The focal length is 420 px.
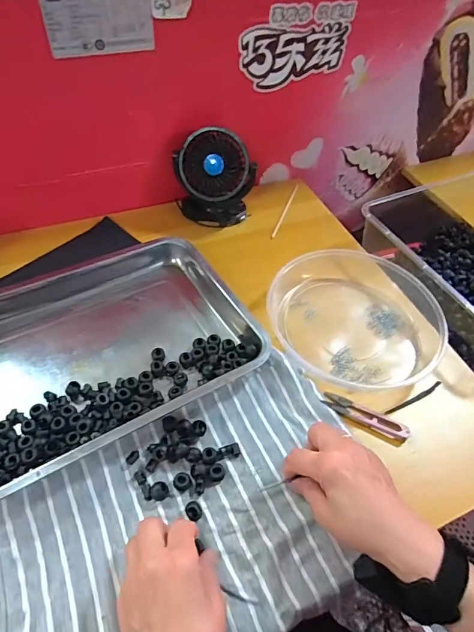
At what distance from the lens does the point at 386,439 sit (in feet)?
1.538

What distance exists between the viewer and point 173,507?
410 millimetres

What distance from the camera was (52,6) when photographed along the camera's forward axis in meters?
0.463

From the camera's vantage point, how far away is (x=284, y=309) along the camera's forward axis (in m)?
0.572

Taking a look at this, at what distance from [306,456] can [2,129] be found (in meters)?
0.567

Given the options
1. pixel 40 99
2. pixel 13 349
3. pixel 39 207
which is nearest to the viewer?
pixel 13 349

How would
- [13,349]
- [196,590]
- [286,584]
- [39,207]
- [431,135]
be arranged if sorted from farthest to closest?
1. [431,135]
2. [39,207]
3. [13,349]
4. [286,584]
5. [196,590]

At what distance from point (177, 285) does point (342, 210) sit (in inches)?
19.63

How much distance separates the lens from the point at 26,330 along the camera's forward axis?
1.744 ft

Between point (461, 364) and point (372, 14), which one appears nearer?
point (461, 364)

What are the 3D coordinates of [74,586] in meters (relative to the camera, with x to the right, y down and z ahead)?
(-0.143, 0.238, 0.366)

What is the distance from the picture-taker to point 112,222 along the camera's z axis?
26.47 inches

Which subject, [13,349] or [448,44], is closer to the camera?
[13,349]

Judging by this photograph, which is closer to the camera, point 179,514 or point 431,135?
point 179,514

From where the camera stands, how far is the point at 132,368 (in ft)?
1.632

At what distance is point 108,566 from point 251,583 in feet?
0.427

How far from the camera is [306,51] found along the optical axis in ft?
2.034

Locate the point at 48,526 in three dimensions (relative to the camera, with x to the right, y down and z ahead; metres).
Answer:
(-0.178, 0.199, 0.394)

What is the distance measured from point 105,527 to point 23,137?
51.6 centimetres

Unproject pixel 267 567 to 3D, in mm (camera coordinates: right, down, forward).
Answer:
(28, 229, 378)

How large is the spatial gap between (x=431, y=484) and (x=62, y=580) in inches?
14.82

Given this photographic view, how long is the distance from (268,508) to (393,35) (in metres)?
0.709

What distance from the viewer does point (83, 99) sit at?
1.907 ft
